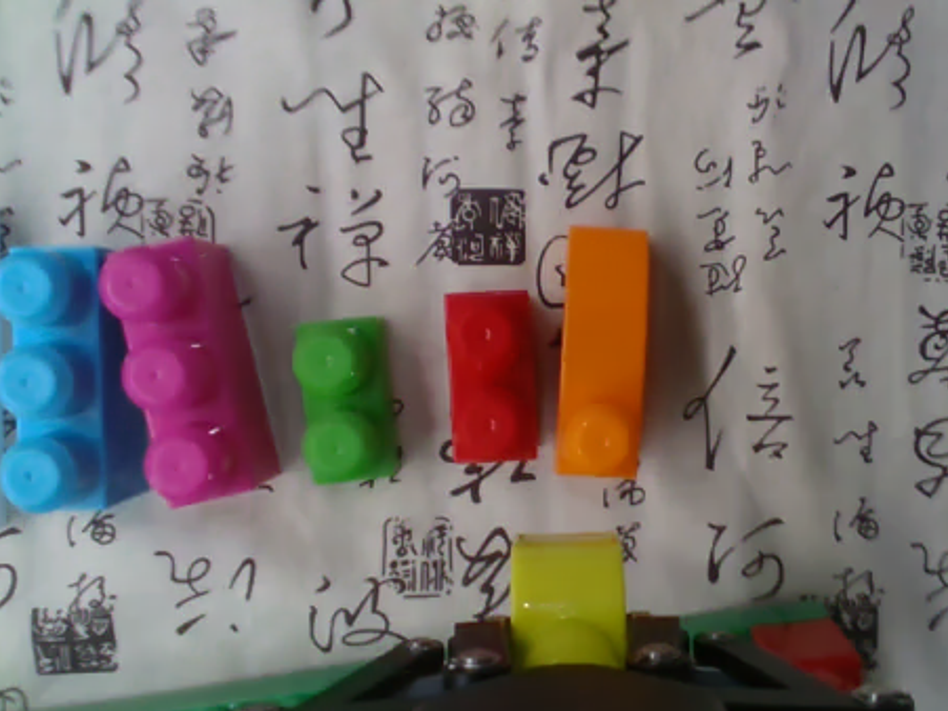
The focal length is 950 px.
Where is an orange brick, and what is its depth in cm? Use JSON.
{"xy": [604, 358], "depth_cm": 34.4}
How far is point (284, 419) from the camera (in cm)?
37.6
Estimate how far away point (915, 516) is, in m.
0.388
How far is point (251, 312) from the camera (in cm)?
37.5
